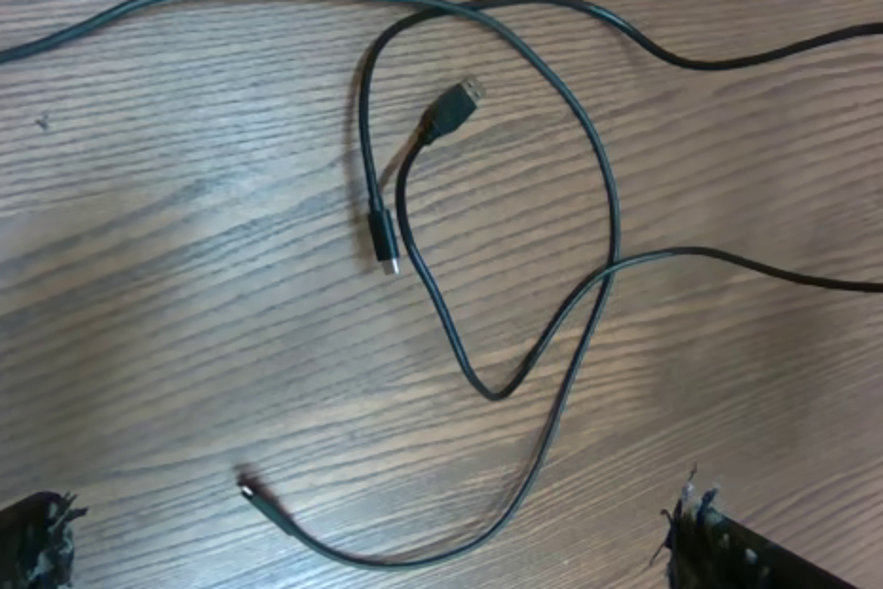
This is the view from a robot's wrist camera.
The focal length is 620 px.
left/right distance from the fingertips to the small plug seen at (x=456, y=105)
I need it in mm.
Should be 39mm to the right.
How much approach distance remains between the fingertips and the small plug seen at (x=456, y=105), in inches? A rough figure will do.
Around 10in to go.
